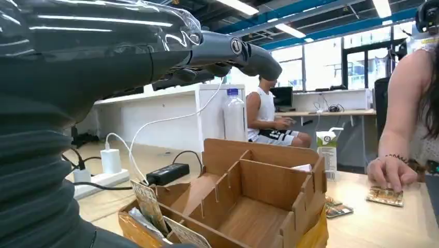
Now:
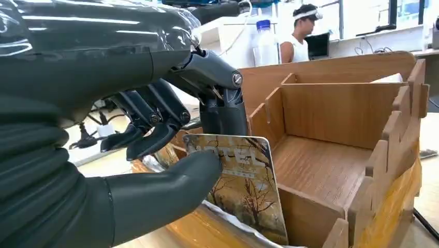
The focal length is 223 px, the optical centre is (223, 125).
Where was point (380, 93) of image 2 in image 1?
[297, 176]
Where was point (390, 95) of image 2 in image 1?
[302, 179]
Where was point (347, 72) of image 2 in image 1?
[282, 156]
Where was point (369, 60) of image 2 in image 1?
[295, 151]
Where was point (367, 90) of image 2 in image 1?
[290, 173]
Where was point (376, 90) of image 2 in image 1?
[295, 174]
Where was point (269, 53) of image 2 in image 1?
[236, 114]
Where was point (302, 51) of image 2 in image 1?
[268, 101]
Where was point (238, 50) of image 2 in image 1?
[211, 110]
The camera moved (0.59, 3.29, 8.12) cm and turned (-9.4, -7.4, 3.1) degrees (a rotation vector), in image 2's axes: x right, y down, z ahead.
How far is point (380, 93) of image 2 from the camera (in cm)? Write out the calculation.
In image 1: (297, 176)
Lens distortion: small
With the camera's turn undone = (297, 176) rotated by (9.4, 7.4, -3.1) degrees = (330, 135)
Disparity in x = 330 − 380 = -50 px
Pixels from centre = 330 − 223 = 107 px
Depth = (focal length × move right − pixels from centre × move ahead) / disparity = (223 × 0.59 − 107 × 8.12) / (-50) = (131.57 − 868.84) / (-50) = -737.27 / (-50) = 14.7 cm
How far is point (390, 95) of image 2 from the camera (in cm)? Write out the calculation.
In image 1: (302, 179)
Lens distortion: small
With the camera's turn undone = (302, 179) rotated by (9.4, 7.4, -3.1) degrees = (336, 138)
Disparity in x = 336 − 390 = -54 px
Pixels from centre = 336 − 223 = 113 px
Depth = (focal length × move right − pixels from centre × move ahead) / disparity = (223 × 0.59 − 113 × 8.12) / (-54) = (131.57 − 917.56) / (-54) = -785.99 / (-54) = 14.6 cm
